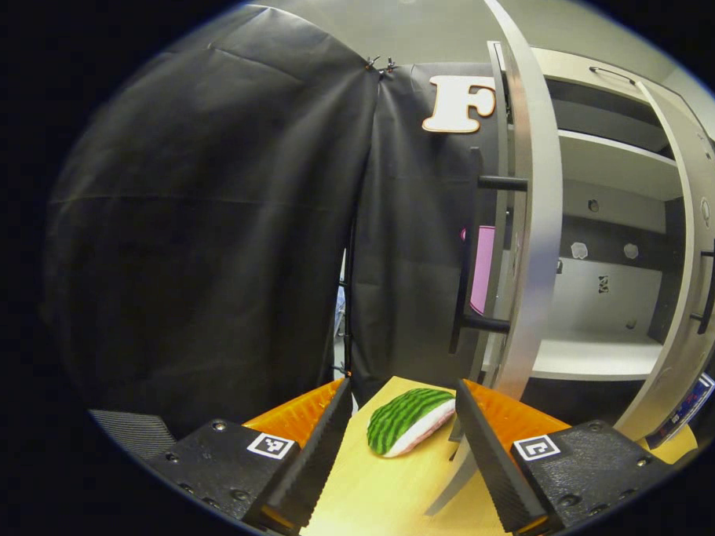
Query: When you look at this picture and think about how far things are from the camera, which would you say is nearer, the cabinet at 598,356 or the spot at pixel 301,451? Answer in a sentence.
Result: The spot at pixel 301,451 is closer.
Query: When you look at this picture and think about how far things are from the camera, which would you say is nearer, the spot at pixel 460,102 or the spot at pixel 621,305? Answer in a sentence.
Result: The spot at pixel 621,305 is closer.
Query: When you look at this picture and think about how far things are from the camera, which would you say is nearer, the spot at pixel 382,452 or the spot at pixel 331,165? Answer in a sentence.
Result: The spot at pixel 382,452 is closer.
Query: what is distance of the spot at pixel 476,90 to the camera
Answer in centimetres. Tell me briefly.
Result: Approximately 53.9 centimeters.
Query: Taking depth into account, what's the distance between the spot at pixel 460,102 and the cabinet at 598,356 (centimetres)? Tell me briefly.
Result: ~84.5 centimeters
